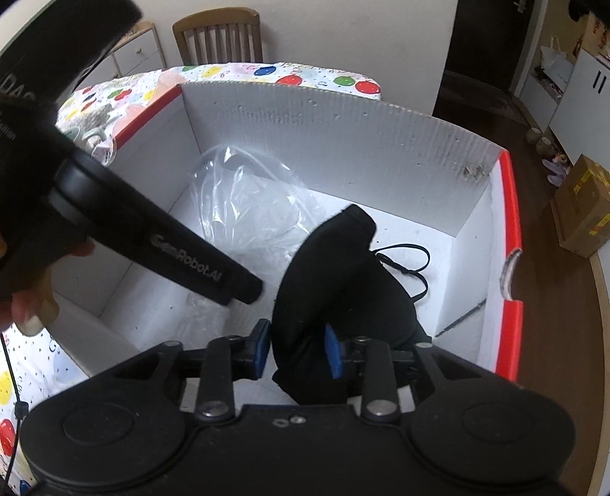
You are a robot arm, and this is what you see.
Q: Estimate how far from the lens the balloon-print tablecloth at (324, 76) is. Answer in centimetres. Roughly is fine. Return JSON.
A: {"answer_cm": 38}
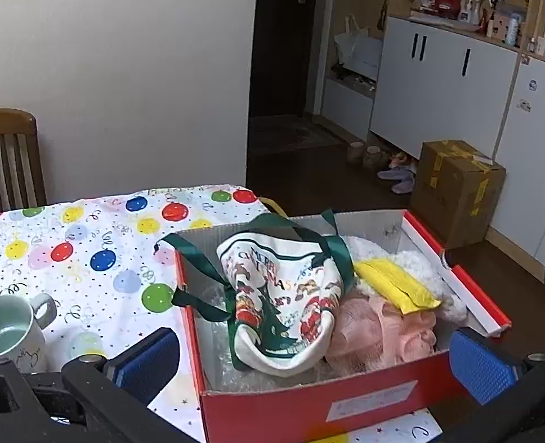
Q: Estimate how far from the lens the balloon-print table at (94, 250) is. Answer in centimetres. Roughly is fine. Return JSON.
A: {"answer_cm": 55}
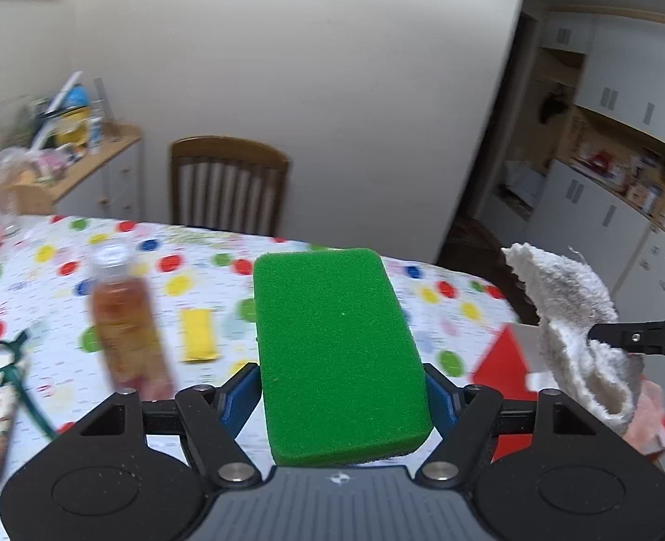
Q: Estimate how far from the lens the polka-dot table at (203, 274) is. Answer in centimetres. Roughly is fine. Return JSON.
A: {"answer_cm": 51}
